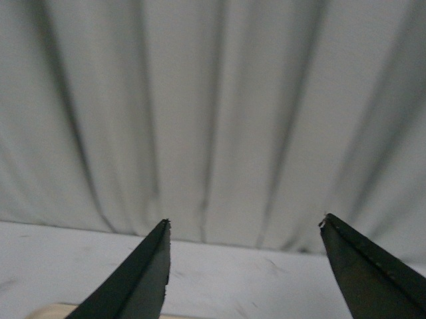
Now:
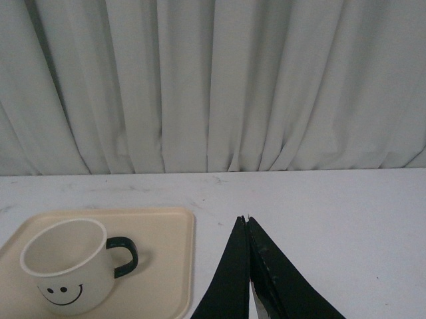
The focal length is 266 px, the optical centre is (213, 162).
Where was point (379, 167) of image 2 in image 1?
out of view
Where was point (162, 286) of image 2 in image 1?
out of view
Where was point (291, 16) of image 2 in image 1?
out of view
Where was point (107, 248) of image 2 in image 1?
out of view
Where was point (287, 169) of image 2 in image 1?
hidden
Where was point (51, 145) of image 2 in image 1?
[67, 202]
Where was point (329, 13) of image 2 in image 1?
out of view
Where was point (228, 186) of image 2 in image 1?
[287, 281]
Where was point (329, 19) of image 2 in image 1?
out of view
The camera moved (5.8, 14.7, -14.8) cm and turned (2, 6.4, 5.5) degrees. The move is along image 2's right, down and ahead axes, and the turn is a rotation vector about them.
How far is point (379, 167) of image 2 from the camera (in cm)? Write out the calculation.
In image 1: out of view, so can't triangulate
Estimated depth ≈ 64.4 cm
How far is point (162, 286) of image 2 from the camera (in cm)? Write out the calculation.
In image 1: out of view, so can't triangulate
Estimated depth ≈ 37.0 cm
